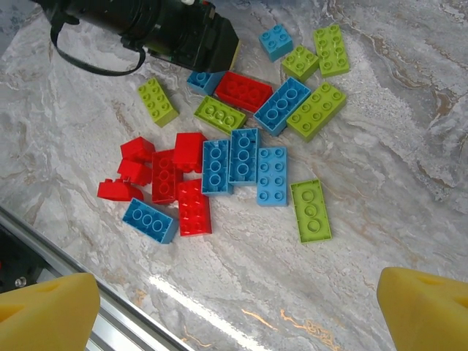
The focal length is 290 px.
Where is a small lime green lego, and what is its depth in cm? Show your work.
Location: (161, 111)
Endpoints: (147, 109), (166, 96)
Apparent size = sqrt((166 - 147)^2 + (109 - 96)^2) = 23 px
Physical size: about 3.1 cm
Depth = focal length * physical size / apparent size = 290 * 3.1 / 23 = 39.1 cm
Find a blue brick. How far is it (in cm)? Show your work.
Location: (145, 219)
Endpoints: (145, 233), (156, 210)
Apparent size = sqrt((156 - 145)^2 + (233 - 210)^2) = 25 px
Physical size: about 3.0 cm
Depth = focal length * physical size / apparent size = 290 * 3.0 / 25 = 34.8 cm
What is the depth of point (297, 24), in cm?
37.3
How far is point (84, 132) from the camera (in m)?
0.431
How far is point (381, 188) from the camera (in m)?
0.294
